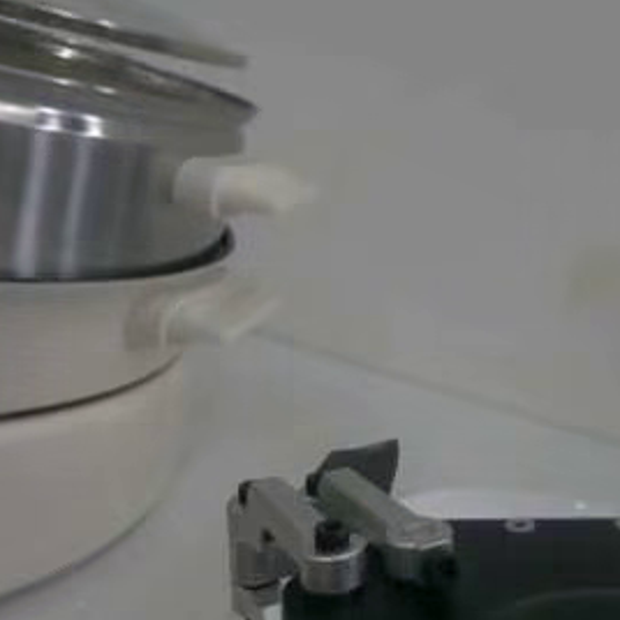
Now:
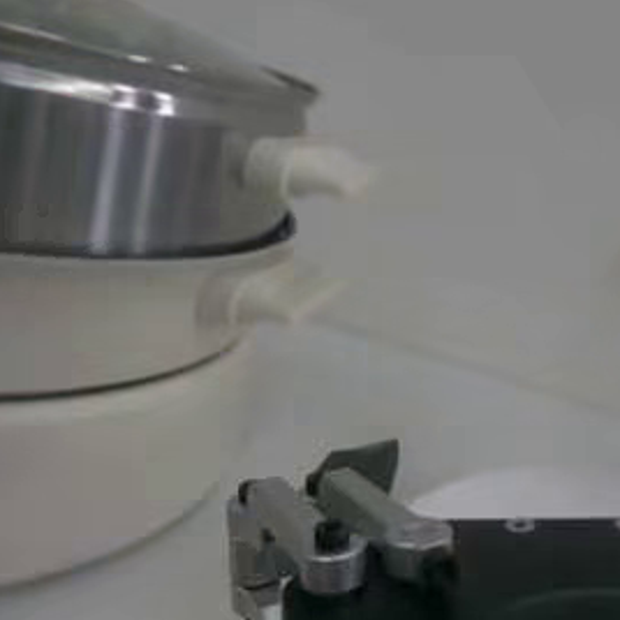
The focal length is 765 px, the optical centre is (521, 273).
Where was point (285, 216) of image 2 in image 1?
[223, 234]
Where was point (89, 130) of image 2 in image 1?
[12, 154]
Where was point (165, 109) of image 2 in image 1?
[92, 131]
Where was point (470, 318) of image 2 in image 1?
[424, 334]
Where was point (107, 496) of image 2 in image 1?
[34, 522]
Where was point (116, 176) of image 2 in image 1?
[41, 200]
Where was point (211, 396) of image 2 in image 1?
[146, 419]
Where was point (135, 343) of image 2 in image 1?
[62, 367]
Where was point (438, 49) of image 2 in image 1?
[391, 67]
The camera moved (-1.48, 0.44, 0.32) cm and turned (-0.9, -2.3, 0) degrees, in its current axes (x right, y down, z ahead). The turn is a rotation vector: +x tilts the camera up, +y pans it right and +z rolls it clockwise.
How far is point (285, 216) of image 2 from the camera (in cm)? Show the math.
Match in image 1: (223, 234)
Lens distortion: small
Corrected for the turn = (223, 234) rotated by (0.9, 2.3, 0) degrees = (258, 223)
Parallax in x = 258 - 285 = -27 px
Pixels from centre = 258 - 521 = -263 px
Depth = (focal length * move right - pixels from centre * move ahead) / parallax = (765 * (-1.48) - (-263) * 0.32) / (-27) = (-1132.2 - (-84.16)) / (-27) = -1048.04 / (-27) = 38.8 cm
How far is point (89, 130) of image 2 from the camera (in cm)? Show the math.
Match in image 1: (12, 154)
Lens distortion: too large to triangulate
Estimated depth ~ 26.2 cm
